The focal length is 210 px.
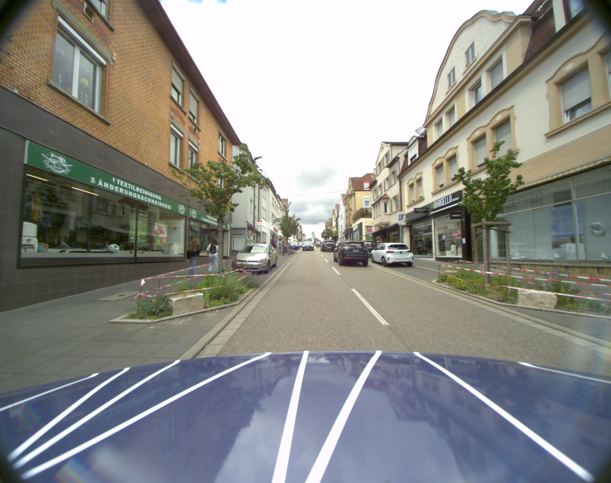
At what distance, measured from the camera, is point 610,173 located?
680 cm

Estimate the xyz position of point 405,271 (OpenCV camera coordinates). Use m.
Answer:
(5.42, 1.49, 11.82)

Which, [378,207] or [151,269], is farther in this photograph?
[378,207]

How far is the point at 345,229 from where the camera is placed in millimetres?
55548

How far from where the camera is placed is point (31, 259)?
19.1 ft

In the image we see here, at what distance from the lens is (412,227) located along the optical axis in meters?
19.9

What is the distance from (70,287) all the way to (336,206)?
231 feet

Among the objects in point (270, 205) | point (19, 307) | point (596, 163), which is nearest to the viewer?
point (19, 307)

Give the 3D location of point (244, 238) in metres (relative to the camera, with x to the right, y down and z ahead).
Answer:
(-6.09, -0.55, 21.03)

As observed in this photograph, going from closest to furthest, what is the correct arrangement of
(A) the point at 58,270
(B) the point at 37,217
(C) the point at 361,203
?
(A) the point at 58,270, (B) the point at 37,217, (C) the point at 361,203

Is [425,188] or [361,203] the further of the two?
[361,203]

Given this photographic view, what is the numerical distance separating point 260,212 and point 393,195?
1732 centimetres

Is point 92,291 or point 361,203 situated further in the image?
point 361,203

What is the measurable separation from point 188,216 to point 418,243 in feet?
62.6

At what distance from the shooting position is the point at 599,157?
674 centimetres

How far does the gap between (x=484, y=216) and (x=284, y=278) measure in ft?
25.2

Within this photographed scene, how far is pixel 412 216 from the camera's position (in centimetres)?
1898

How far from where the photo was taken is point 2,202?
14.7 feet

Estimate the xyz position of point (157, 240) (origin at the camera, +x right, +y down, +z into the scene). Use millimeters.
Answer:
(-6806, -160, 9759)

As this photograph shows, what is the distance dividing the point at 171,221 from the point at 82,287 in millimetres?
5514

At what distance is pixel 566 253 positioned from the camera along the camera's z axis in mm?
7957

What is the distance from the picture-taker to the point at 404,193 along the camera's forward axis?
20498 mm

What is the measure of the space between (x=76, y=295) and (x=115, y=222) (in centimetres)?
353
